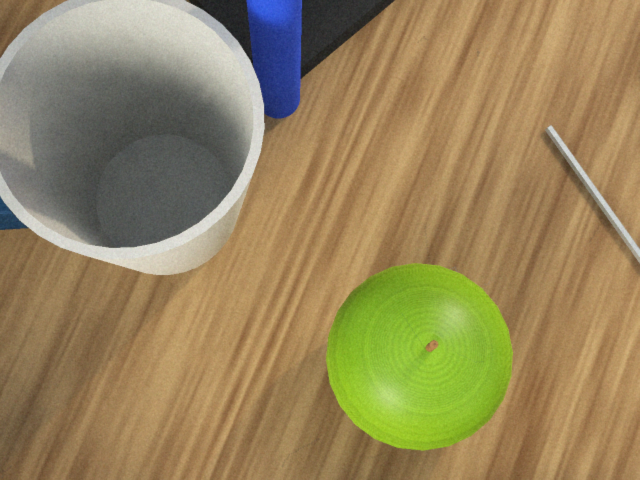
farther one between the spot at (x=59, y=14) and the cup at pixel (x=129, y=131): cup at pixel (x=129, y=131)
estimated depth of the spot at (x=220, y=208) (metres): 0.282
the spot at (x=346, y=133) z distance from camera (metres): 0.386
the spot at (x=441, y=416) vs the spot at (x=611, y=285) nearer: spot at (x=441, y=416)
the spot at (x=264, y=65) depth estimate (metres): 0.336
the spot at (x=167, y=228) z-depth (metres): 0.373
the cup at pixel (x=129, y=131) distance from the spot at (x=346, y=133) (metres): 0.080
